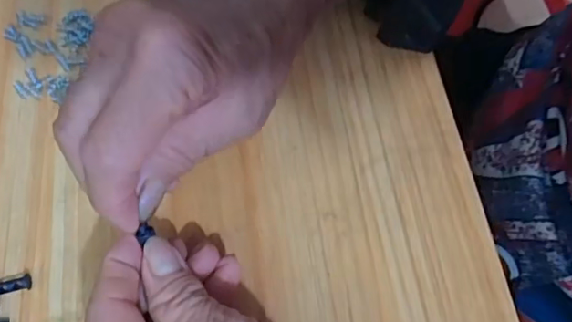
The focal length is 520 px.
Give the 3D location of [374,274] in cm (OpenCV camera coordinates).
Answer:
(4.0, 5.3, 25.7)

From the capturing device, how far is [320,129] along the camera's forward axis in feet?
0.93

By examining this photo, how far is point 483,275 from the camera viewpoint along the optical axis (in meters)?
0.26

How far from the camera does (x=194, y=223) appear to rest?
25.4cm

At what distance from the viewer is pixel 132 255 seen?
8.07 inches

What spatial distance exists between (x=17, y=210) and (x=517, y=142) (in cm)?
29.2

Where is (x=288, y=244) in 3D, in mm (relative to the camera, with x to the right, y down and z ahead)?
(0, 40, 258)

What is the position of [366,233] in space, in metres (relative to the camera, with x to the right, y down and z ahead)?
(0.037, 0.035, 0.265)

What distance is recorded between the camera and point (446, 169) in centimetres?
28.5

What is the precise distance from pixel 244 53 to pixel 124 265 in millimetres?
95

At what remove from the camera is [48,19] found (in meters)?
0.29

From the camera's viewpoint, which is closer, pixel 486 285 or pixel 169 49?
pixel 169 49

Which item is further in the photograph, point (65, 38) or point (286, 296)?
point (65, 38)

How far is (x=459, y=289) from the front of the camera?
0.26 metres

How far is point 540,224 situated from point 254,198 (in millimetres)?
166

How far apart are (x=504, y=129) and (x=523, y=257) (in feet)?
0.27

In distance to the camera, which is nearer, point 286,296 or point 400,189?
point 286,296

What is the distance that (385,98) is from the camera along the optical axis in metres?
0.30

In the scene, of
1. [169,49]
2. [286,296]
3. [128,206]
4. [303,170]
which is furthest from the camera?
[303,170]

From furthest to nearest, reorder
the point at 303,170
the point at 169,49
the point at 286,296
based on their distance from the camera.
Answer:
the point at 303,170, the point at 286,296, the point at 169,49

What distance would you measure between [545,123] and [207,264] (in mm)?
220

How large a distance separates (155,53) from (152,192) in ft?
0.20

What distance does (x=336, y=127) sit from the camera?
0.945 feet
